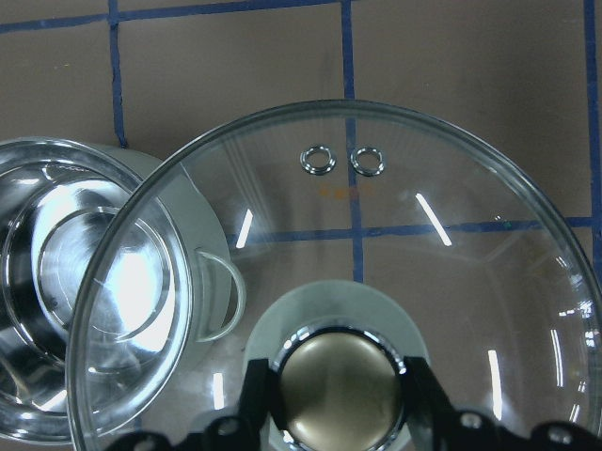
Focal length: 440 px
Is the gap between the camera and the surface at (331, 312) smaller than 0.34m? Return a boolean.
True
Give me the range from the camera to the surface at (225, 102). Answer in a sentence.
The estimated depth of the surface at (225, 102) from the camera is 0.453m.
how far away is the surface at (272, 287) from the surface at (353, 38)
Answer in a sentence.
From the surface at (353, 38) to the surface at (272, 287) it is 0.267m.
Which object has the greater depth, the surface at (342, 371) or the surface at (272, 287)? Answer in a sentence.
In this photo, of the surface at (342, 371) and the surface at (272, 287), the more distant one is the surface at (272, 287).
Is the camera closer to the surface at (308, 381) than to the surface at (448, 220)? Return a boolean.
True
From the camera, how far is the surface at (353, 38)? Answer in a sentence.
The camera sees the surface at (353, 38) at a depth of 0.441m.
Say how far the surface at (225, 102) is from the surface at (448, 220). Answer in a sentence.
Going straight from the surface at (225, 102) to the surface at (448, 220) covers 0.257m.
